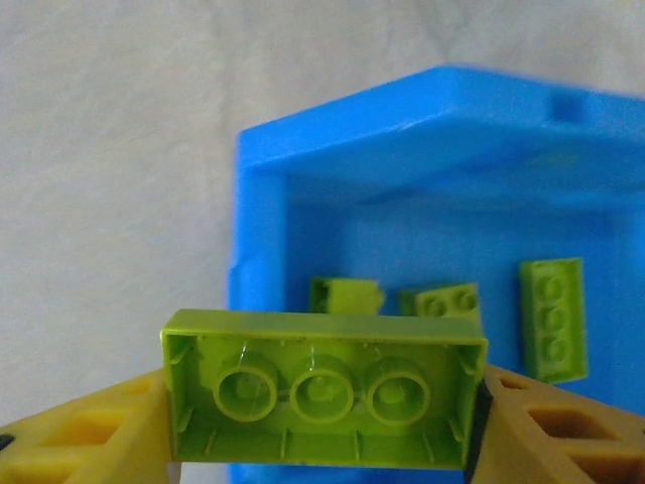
Judging by eye, pixel (60, 323) is 15.5 cm from the camera.
In the real scene, pixel (316, 388) and pixel (424, 408) are separated by 2.2 cm, point to point.
The estimated depth of pixel (424, 408) from the camera is 7.9 cm.
As the crow flies, pixel (60, 323) to pixel (101, 356) is 2.0 cm.
Between pixel (282, 91) and pixel (126, 455), the one more in the foreground is pixel (126, 455).
The camera's distance to pixel (101, 356) comes out to 15.9 cm.
